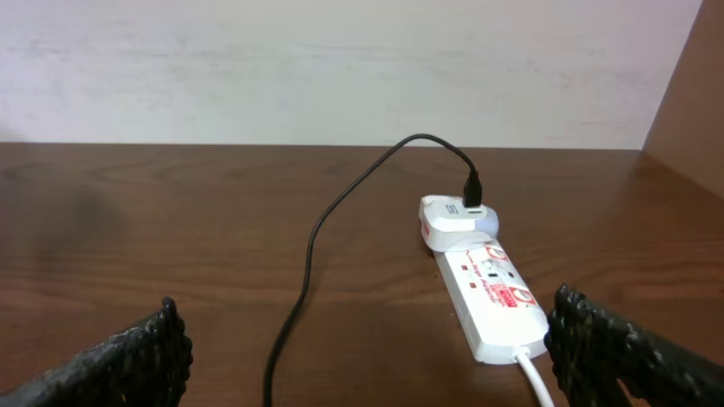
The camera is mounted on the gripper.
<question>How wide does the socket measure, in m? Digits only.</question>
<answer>0.065</answer>
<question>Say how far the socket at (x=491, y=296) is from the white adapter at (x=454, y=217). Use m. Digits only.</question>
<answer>0.078</answer>
